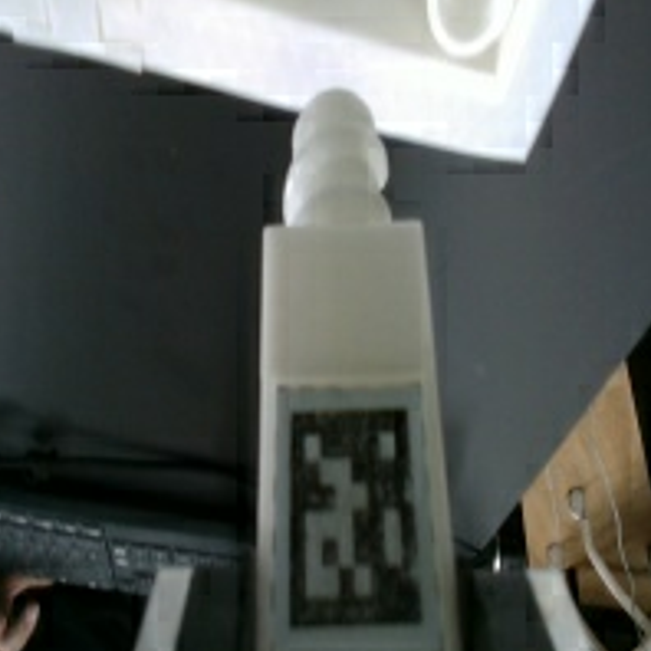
The point at (593, 70) farther than the panel at pixel (343, 47) by in millimetres? Leave out the unit. 38
Need the farther of the point at (577, 517) and the point at (126, 498) from the camera. point at (577, 517)
Quick sanity check: the point at (11, 287) more than 500 millimetres out from the camera? Answer yes or no. no
Find the distance between the point at (21, 600) and the panel at pixel (343, 47). (Unit: millimetres) Leave out the unit. 511
What is the depth value of the point at (586, 307) in millimetres? Leave out the unit. 333
Which of the point at (21, 600) and the point at (218, 24) is the camera farther from? point at (21, 600)
How far apart, point to point, are the point at (11, 287) and the point at (126, 498) in millimetres? Leave out the unit. 189
